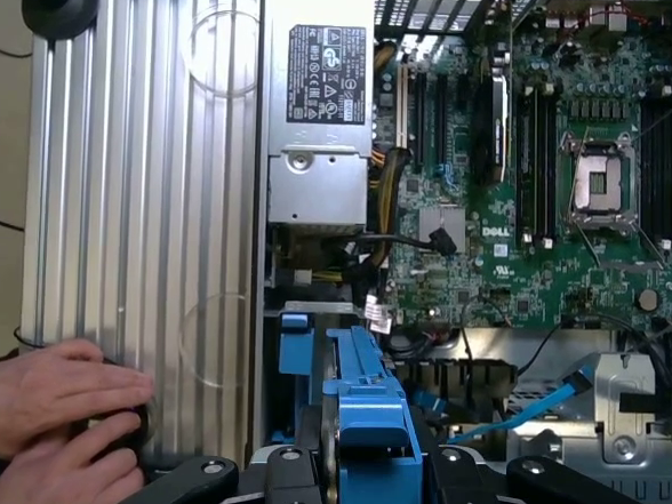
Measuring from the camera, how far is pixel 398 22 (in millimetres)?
426

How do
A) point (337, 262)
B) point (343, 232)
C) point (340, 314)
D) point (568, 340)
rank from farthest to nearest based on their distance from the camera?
point (568, 340) → point (337, 262) → point (343, 232) → point (340, 314)

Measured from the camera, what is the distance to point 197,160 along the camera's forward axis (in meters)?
0.46

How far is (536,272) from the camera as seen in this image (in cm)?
44.4

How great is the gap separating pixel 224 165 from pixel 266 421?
0.851 ft

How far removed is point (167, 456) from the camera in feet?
1.47

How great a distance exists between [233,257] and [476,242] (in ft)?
0.79

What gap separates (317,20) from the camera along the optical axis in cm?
29.0

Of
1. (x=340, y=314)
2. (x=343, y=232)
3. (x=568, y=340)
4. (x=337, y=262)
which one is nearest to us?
(x=340, y=314)

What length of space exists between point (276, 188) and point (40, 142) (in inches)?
12.63

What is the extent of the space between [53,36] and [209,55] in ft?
0.53

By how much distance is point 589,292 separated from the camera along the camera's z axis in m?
0.43

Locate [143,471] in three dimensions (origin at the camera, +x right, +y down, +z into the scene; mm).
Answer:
(-186, 212, 427)

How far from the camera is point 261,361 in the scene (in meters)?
0.28

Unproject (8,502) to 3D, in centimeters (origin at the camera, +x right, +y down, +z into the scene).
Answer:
(-24.1, 18.4, 32.3)

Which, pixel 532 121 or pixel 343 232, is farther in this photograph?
pixel 532 121

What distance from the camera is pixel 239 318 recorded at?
1.491 feet

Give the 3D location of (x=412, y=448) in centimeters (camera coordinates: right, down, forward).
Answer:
(1.8, 4.6, 10.4)

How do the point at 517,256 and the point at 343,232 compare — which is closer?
the point at 343,232

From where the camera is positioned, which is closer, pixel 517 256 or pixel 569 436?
pixel 569 436

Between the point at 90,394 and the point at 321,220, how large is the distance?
0.877 feet

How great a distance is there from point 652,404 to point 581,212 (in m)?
0.18

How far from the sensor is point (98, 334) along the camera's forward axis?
0.45 metres
